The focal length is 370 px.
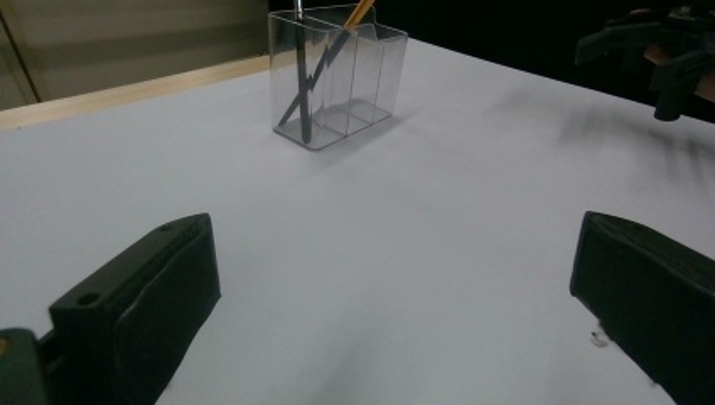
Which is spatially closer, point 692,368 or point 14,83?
point 692,368

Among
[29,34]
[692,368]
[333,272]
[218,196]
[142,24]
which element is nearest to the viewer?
[692,368]

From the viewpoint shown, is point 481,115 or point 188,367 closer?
point 188,367

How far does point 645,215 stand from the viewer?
0.991ft

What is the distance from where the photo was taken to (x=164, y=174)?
26.9 centimetres

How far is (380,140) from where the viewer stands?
35.1 cm

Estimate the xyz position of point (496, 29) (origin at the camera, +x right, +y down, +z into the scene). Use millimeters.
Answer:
(421, -526, 1107)

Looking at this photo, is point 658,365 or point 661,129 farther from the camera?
point 661,129

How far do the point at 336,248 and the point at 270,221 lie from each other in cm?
4.9

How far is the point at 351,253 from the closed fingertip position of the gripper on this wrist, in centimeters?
11.7

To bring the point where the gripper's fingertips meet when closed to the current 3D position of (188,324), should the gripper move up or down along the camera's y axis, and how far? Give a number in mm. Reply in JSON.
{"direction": "down", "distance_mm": 18}

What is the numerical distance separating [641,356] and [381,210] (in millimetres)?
200

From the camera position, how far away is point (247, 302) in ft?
0.625

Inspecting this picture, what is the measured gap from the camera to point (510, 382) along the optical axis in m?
0.173

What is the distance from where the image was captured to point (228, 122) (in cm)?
34.5

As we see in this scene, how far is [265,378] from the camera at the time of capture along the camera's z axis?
0.160 meters

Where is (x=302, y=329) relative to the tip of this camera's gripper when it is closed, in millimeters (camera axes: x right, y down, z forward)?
(-37, 56, 68)

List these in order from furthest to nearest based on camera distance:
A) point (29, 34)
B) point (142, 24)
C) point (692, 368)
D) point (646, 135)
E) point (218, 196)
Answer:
point (142, 24), point (29, 34), point (646, 135), point (218, 196), point (692, 368)

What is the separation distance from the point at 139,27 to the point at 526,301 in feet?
5.257

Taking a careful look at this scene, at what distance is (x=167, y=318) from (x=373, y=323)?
0.135 m

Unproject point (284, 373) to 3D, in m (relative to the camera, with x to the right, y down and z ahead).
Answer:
(-0.033, 0.077, 0.163)

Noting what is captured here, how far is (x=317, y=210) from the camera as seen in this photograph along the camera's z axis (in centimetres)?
25.9

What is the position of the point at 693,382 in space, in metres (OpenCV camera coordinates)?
(0.059, 0.031, 0.064)

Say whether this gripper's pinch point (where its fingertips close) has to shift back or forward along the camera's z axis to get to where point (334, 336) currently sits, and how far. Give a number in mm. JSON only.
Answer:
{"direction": "forward", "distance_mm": 68}

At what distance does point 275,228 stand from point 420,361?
0.120 meters

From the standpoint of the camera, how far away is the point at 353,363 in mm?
171

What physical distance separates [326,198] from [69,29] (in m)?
1.395
